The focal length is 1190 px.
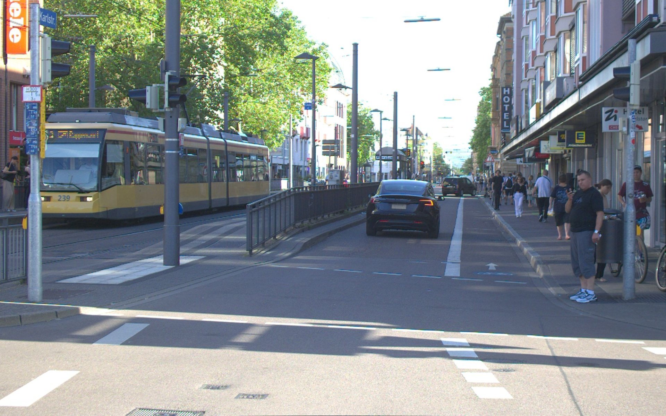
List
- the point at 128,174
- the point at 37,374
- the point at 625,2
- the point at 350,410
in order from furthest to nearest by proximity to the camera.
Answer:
the point at 128,174, the point at 625,2, the point at 37,374, the point at 350,410

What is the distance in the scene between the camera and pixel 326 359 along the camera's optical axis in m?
10.4

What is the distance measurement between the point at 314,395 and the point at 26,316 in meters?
4.51

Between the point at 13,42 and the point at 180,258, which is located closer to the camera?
the point at 180,258

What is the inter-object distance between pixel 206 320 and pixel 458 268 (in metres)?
8.96

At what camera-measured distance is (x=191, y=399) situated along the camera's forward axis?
841 centimetres

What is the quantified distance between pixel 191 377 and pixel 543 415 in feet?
9.25

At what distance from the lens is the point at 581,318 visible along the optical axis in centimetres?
1411

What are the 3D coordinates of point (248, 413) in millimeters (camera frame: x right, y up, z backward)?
(-554, -1400, -7995)

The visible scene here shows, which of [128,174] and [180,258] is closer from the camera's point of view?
[180,258]

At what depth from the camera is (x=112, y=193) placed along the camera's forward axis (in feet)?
108

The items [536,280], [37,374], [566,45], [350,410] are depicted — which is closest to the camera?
[350,410]

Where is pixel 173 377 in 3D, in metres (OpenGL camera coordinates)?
(-1.22, -1.35, -9.28)

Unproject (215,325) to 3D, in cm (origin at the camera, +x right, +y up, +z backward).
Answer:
(-120, -125, -1231)

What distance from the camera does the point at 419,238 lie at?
28.3 m

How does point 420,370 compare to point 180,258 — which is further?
point 180,258

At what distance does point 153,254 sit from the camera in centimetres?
2195

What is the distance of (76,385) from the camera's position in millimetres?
8805

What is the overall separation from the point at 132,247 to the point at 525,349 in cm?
1442

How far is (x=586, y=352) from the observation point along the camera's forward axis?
36.9ft

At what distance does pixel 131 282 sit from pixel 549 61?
4097cm

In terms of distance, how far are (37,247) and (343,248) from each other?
11.6m

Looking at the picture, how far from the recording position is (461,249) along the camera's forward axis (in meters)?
25.5
